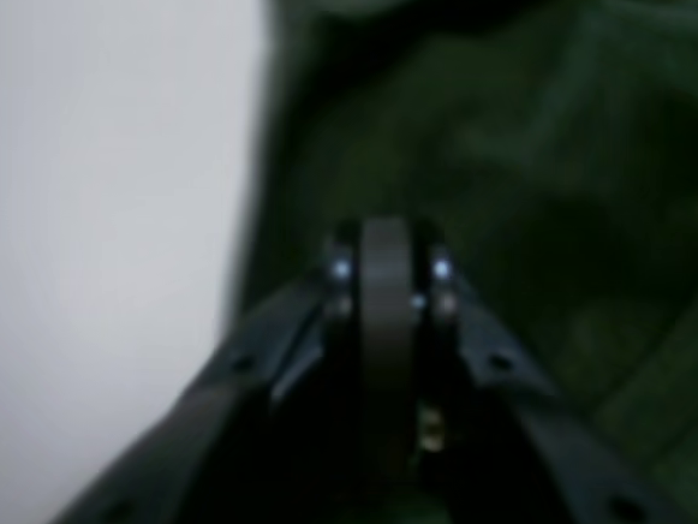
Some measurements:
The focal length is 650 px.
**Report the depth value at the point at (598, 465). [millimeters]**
roughly 66 mm

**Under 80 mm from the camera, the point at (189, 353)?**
no

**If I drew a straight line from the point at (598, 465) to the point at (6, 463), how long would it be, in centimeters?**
roughly 17.7 cm

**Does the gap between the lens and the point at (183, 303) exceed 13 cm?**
yes

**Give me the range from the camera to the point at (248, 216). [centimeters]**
roughly 19.4 cm

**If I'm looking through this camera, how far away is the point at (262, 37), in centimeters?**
roughly 20.4 cm

